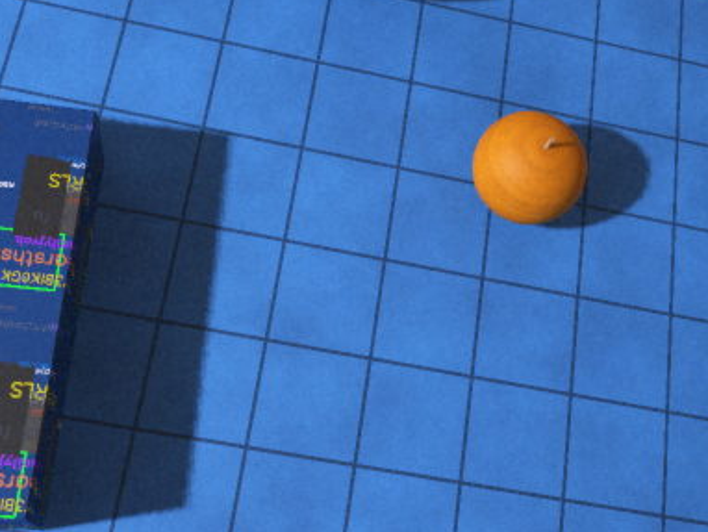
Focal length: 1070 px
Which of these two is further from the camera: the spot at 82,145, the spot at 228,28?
The spot at 228,28

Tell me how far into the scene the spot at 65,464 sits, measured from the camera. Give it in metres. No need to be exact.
About 0.53 m

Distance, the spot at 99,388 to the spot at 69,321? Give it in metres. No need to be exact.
About 0.04 m

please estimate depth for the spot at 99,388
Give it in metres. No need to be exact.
About 0.55 m

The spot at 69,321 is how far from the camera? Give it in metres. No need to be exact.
About 0.52 m

